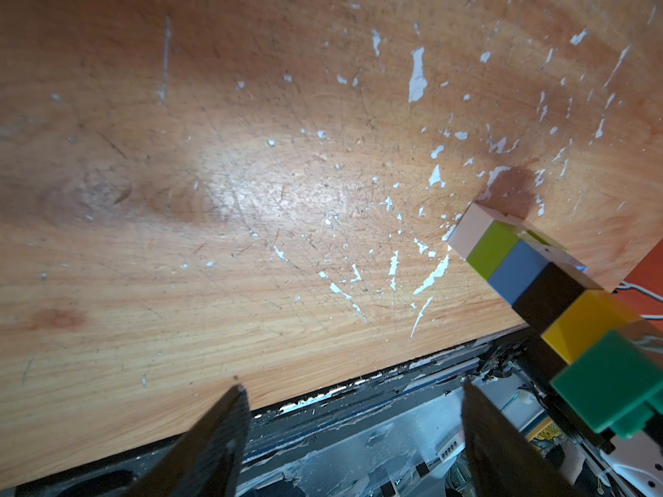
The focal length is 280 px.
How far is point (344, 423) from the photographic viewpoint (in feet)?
1.033

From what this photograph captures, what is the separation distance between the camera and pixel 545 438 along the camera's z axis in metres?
0.670

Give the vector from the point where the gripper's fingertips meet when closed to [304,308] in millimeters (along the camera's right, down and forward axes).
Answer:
(-23, -14, 79)

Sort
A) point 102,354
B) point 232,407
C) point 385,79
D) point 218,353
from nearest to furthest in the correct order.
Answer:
point 232,407 → point 385,79 → point 102,354 → point 218,353

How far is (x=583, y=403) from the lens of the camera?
119 mm

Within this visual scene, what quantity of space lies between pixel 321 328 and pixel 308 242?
0.239 feet

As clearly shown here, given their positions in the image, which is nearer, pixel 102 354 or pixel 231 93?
pixel 231 93

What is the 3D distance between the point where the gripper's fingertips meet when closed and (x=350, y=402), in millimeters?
228

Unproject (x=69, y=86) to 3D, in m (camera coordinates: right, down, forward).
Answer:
(-0.072, -0.042, 0.082)

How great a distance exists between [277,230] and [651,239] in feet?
2.005

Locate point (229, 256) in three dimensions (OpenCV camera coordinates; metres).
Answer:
(-0.046, 0.003, 0.133)

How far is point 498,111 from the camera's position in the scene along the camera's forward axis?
0.469 feet

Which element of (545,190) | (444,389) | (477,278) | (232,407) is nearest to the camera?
(232,407)

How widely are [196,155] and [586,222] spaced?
1.178 feet

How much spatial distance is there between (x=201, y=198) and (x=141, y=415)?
139 mm

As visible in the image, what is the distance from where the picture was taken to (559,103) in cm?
15.8

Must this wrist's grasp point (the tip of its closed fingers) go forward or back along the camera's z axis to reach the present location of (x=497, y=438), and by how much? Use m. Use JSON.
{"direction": "back", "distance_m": 0.027}

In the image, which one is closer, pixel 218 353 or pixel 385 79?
pixel 385 79

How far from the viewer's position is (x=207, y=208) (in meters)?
0.116

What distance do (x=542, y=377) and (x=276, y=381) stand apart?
1.439 ft

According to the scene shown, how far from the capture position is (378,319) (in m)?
0.218

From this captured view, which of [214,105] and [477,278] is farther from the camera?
[477,278]

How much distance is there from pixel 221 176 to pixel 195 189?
11 millimetres

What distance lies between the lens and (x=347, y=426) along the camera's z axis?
32.7cm

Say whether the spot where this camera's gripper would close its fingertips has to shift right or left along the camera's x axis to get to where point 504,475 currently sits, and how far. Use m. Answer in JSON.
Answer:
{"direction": "right", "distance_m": 0.036}

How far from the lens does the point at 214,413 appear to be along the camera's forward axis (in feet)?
0.272

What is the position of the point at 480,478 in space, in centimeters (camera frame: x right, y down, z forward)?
(4.4, 6.3, 8.0)
